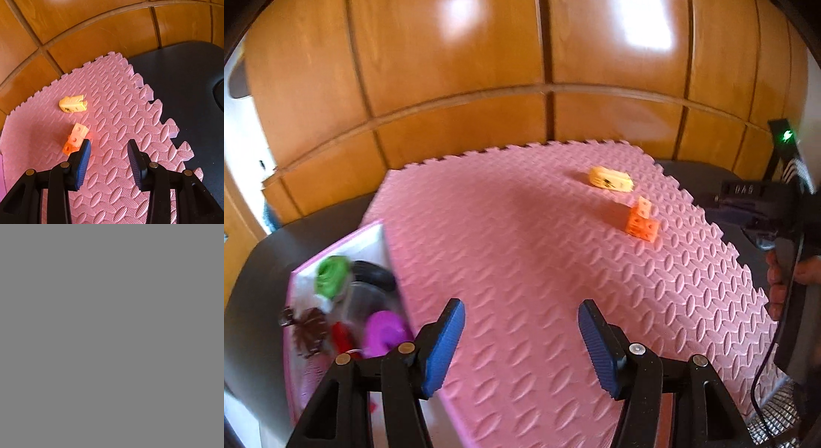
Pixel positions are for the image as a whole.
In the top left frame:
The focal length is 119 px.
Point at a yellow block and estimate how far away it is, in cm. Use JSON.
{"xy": [73, 104], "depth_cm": 24.0}
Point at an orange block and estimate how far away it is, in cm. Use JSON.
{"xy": [74, 140], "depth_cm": 19.1}
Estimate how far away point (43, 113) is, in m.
0.305
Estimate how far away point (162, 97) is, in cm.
21.0
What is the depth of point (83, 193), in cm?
15.0
